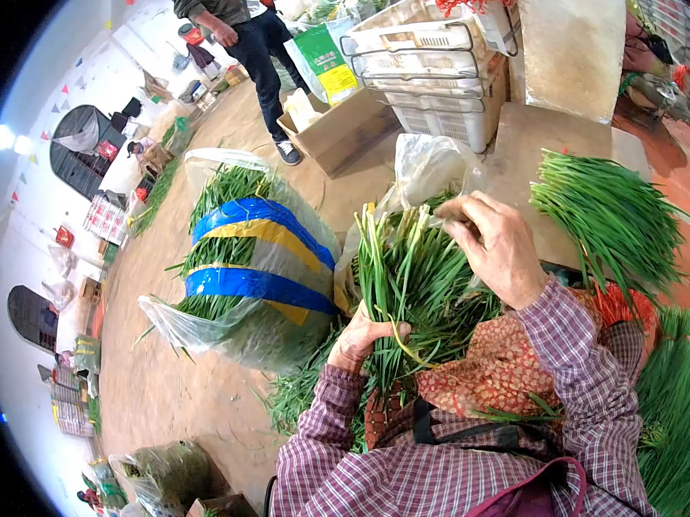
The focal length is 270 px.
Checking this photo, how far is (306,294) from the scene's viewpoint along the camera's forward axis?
0.710 metres

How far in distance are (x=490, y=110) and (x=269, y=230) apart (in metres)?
0.873

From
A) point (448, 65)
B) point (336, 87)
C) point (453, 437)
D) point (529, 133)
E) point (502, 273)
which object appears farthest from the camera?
point (336, 87)

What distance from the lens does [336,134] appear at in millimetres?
1076

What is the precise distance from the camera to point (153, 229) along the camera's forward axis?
2.555 m

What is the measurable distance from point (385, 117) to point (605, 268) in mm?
1061

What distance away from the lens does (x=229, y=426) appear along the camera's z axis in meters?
0.994

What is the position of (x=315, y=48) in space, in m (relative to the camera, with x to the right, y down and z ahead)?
(-0.170, -0.946, 0.923)

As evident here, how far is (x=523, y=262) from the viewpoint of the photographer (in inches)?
7.77

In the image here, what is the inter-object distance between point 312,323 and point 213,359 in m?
0.840

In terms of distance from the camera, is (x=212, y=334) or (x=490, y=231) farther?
(x=212, y=334)

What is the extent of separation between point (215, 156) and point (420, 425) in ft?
2.446

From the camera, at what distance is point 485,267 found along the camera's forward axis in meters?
0.222

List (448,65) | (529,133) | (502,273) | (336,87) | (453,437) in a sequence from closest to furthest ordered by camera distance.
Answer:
1. (502,273)
2. (453,437)
3. (529,133)
4. (448,65)
5. (336,87)

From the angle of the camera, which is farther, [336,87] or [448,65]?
[336,87]

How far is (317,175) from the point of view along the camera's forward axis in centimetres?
135.8

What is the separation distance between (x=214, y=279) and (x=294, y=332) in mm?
253

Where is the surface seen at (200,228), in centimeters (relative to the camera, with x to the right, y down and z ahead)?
(-39.4, -8.0, 64.3)

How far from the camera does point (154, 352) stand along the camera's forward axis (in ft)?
4.976

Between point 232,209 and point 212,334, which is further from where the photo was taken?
point 232,209

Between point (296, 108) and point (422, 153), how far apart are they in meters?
0.817

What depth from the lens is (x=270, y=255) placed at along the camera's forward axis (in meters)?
0.576

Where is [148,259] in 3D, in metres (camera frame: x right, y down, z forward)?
(-2.034, 0.004, 2.170)
